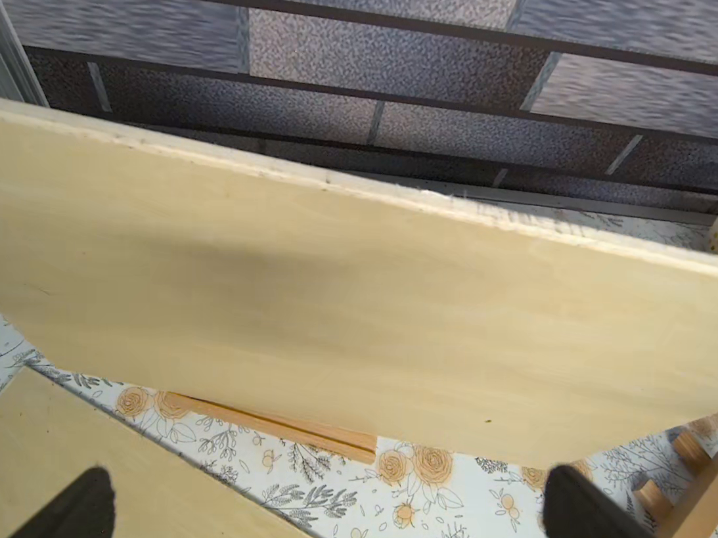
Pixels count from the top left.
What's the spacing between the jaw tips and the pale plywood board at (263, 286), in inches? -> 4.8 inches
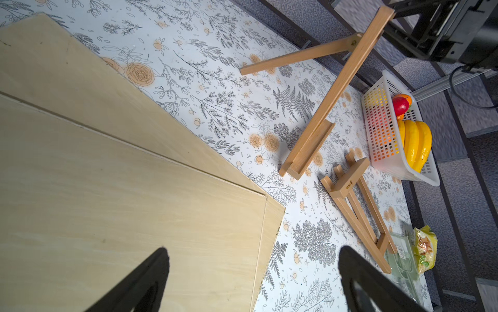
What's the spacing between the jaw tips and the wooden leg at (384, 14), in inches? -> 11.2 inches
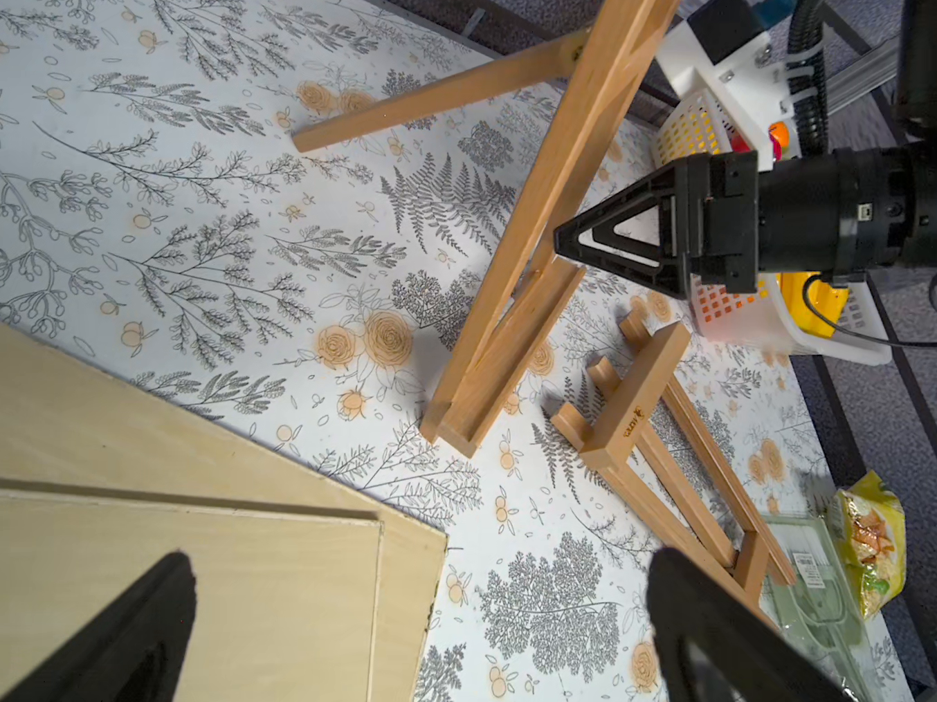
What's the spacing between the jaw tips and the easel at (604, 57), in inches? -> 6.8 inches
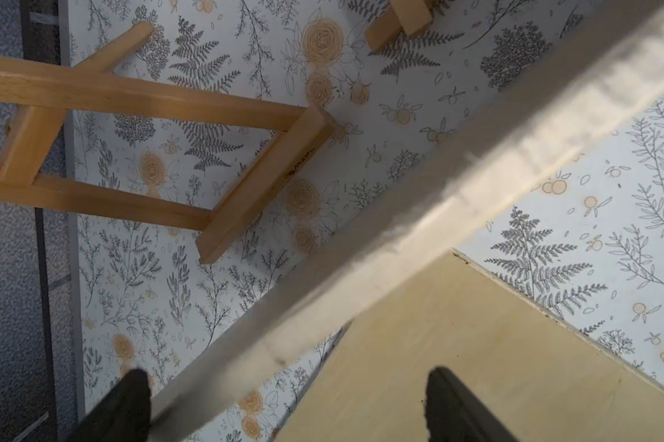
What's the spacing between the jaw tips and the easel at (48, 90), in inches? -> 7.4 inches
